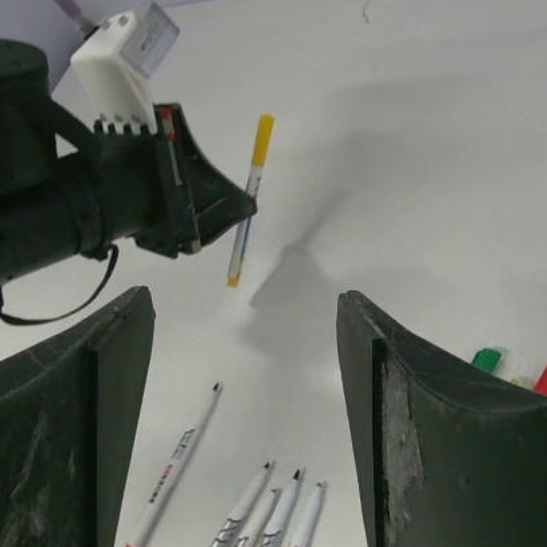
Query: To retreat from the pen at (188, 441), should a gripper at the image's centre head left or right in the picture? Return JSON.
Result: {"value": "right"}
Query: Which way should the wrist camera pan, right or left, to push the pen at (188, 441) out of the image soonest? Return JSON.
Result: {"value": "right"}
